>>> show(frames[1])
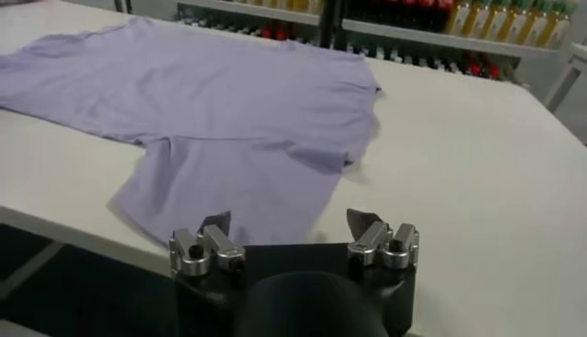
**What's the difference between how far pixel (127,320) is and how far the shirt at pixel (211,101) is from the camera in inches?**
16.3 in more distance.

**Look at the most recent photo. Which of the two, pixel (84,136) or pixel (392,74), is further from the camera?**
pixel (392,74)

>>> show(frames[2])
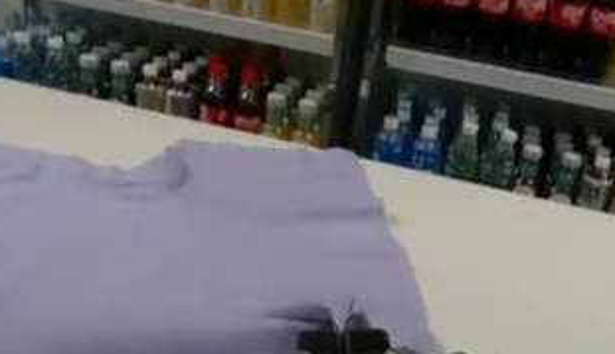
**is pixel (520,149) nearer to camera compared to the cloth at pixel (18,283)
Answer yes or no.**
no

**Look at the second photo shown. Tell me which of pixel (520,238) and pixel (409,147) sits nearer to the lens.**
It looks like pixel (520,238) is nearer.

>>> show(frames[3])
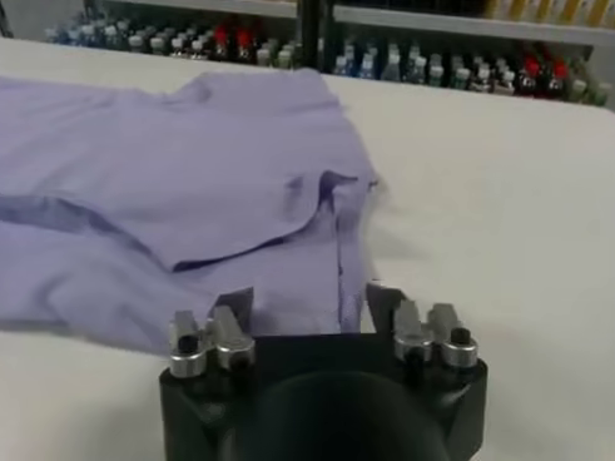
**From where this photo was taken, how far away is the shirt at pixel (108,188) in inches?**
13.2 in, roughly.

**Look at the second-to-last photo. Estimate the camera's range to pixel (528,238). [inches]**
Estimated at 18.8 in.

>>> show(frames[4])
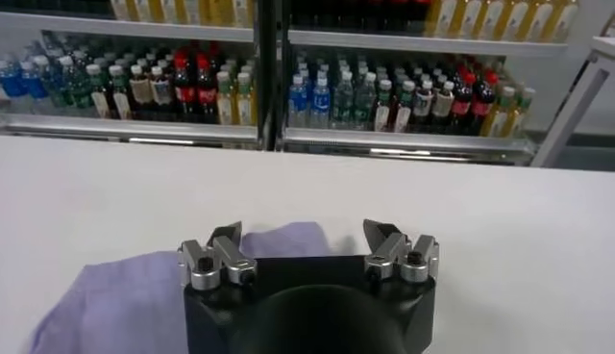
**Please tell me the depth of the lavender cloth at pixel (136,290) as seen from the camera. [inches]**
I'd estimate 7.4 in.

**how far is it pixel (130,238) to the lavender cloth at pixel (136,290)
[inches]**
Around 1.7 in, point to point.

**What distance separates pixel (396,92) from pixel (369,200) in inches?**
Roughly 38.1 in.

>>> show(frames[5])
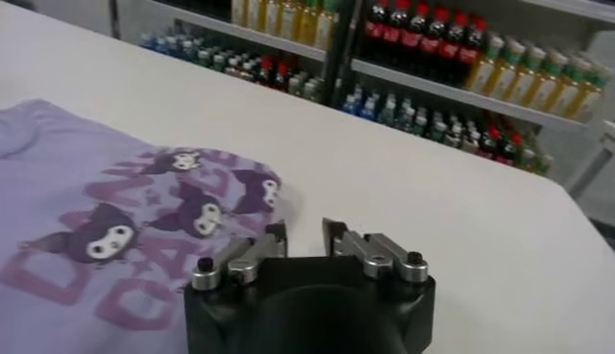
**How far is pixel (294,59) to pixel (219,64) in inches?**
Around 13.6 in, point to point.

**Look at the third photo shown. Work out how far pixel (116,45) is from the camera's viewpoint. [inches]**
It's roughly 55.0 in from the lens.

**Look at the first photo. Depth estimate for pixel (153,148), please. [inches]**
12.5 in from the camera.

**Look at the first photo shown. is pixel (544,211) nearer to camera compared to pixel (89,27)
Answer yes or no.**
yes

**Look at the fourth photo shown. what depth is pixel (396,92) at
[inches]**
It's about 44.7 in away.

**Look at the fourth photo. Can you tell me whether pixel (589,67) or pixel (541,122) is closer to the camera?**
That's pixel (589,67).

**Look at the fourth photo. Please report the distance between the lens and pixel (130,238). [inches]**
Approximately 8.6 in.

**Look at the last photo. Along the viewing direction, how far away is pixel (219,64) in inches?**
55.1 in.

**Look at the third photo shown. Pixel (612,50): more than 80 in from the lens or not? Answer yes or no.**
no

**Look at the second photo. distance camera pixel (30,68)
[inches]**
Maybe 60.4 in.

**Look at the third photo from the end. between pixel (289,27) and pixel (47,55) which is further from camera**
Pixel (289,27), it's more distant.

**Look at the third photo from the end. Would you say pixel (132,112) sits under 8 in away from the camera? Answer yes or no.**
no

